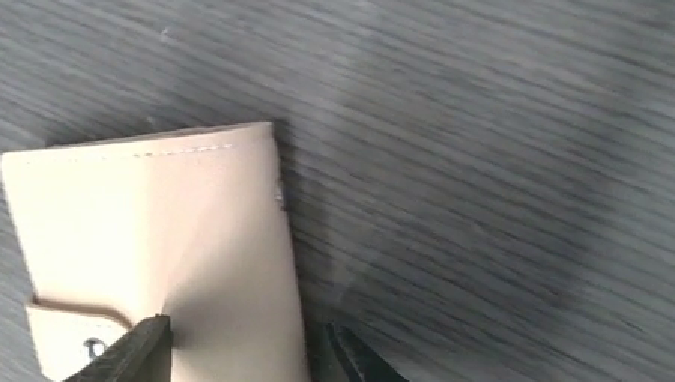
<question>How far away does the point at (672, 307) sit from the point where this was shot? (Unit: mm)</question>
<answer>123</answer>
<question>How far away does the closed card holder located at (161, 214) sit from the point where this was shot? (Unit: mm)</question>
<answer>139</answer>
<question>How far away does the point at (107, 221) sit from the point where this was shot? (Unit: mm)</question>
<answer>144</answer>
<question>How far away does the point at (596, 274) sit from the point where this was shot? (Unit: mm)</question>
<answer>126</answer>
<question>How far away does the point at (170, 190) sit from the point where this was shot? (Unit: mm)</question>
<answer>137</answer>
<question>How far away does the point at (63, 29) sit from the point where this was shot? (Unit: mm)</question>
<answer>158</answer>
